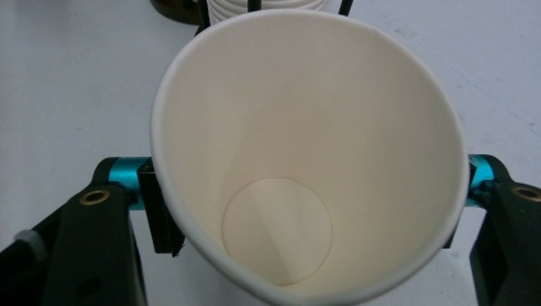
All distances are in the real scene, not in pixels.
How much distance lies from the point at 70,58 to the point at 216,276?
19.0cm

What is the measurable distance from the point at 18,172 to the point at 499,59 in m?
0.334

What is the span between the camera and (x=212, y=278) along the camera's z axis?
0.409ft

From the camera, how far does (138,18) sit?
0.229 meters

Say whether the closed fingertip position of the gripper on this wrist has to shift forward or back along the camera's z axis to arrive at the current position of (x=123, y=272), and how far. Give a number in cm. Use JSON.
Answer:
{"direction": "back", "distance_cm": 6.4}

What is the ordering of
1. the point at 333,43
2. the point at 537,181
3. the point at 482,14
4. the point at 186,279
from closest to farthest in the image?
1. the point at 333,43
2. the point at 186,279
3. the point at 537,181
4. the point at 482,14

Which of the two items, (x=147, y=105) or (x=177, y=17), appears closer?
(x=147, y=105)

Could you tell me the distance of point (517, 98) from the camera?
193 millimetres

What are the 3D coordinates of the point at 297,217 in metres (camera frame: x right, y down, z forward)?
(0.012, 0.028, 0.121)

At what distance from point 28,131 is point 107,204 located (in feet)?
0.492

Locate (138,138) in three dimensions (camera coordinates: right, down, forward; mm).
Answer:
(-78, -8, 164)

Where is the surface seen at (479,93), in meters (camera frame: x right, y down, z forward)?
(0.148, -0.042, 0.194)

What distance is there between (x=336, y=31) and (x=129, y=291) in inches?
3.22

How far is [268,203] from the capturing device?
0.122 meters

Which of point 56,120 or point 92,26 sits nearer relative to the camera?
point 56,120

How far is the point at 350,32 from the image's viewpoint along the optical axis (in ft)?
0.270

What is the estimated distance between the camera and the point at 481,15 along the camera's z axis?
9.79 inches

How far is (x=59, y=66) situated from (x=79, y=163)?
90 millimetres

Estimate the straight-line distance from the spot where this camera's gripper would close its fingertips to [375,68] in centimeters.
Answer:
4.9

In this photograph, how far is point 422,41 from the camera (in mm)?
225

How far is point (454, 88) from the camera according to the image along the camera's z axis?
196 millimetres

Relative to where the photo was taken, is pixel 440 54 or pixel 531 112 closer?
pixel 531 112

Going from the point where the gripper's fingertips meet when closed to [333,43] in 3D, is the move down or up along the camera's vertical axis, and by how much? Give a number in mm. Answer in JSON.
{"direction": "up", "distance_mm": 39}

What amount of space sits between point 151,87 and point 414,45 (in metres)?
0.203

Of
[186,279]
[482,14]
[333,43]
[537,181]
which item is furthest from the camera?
[482,14]

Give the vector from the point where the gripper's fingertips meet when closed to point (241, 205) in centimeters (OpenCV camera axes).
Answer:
(-2.1, 1.6, 0.8)

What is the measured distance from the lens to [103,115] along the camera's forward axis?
17.3 centimetres
